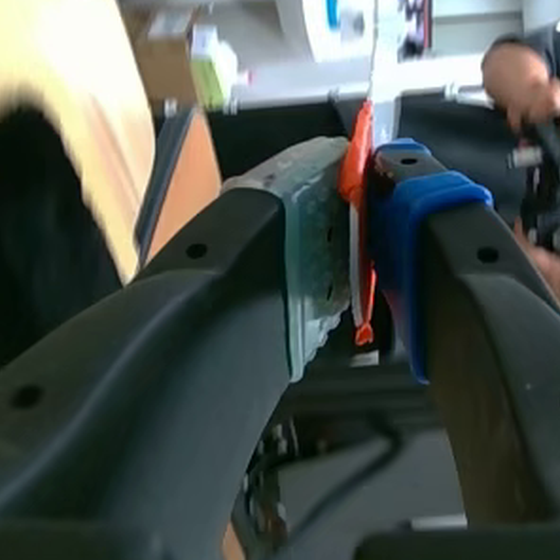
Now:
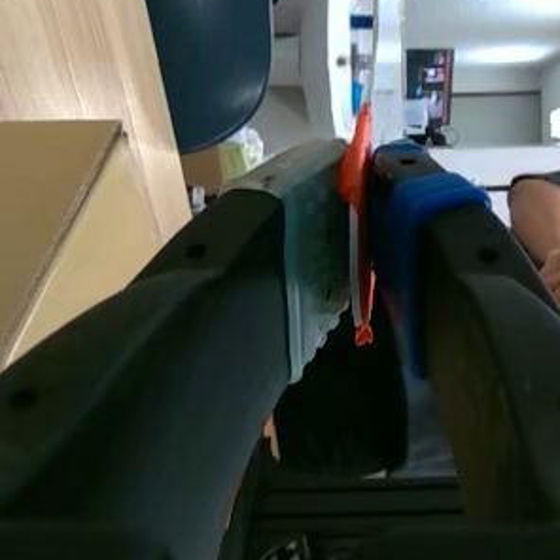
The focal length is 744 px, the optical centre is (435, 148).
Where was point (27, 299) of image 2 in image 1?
out of view
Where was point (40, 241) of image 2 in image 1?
out of view
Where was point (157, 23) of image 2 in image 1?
out of view
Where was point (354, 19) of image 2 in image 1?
out of view
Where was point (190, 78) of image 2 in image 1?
out of view
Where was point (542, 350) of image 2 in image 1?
on the gripper
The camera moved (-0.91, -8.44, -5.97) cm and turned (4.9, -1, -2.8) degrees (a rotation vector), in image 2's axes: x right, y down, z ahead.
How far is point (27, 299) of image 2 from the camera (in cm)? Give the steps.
In image 1: out of view, so can't triangulate
Estimated depth: about 15.6 cm
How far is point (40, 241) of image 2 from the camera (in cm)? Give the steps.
In image 1: out of view, so can't triangulate
Estimated depth: about 16.9 cm
